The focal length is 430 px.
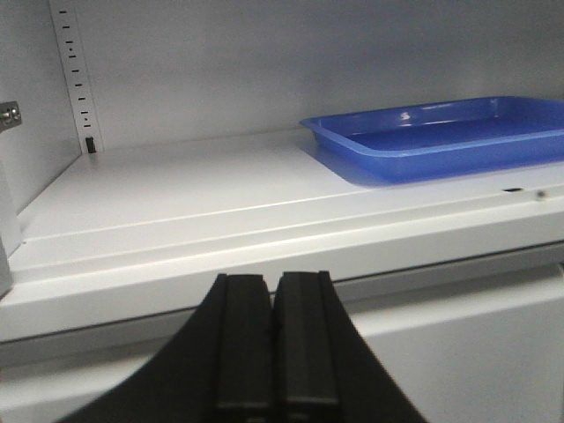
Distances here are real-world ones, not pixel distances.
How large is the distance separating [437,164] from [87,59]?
510mm

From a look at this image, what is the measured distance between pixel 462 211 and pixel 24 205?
0.386m

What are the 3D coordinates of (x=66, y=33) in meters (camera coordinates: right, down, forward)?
(-0.290, -0.224, 0.618)

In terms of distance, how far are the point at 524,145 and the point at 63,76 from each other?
1.893 ft

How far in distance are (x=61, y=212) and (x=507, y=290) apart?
15.01 inches

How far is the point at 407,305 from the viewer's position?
322 millimetres

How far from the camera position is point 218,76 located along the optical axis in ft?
2.229

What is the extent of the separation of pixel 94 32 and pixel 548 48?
76.3cm

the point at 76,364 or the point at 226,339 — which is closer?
the point at 226,339

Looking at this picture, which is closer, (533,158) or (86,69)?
(533,158)

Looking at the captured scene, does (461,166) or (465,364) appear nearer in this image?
(465,364)

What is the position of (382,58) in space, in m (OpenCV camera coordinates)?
(0.183, -0.222, 0.724)

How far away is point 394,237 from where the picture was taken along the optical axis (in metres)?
0.304

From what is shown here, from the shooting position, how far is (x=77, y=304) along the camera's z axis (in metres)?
0.269

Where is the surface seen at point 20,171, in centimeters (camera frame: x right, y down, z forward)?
(-23.8, -2.0, 41.5)

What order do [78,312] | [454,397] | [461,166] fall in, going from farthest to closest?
[461,166] → [454,397] → [78,312]

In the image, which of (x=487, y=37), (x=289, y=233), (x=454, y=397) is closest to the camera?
(x=289, y=233)

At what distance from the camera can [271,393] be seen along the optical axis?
73 millimetres

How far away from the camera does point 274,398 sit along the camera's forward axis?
72mm

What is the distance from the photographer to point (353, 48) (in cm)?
70.9

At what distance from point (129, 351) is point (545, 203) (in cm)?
32.2

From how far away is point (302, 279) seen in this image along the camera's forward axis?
0.109m

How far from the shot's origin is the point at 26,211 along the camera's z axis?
405mm
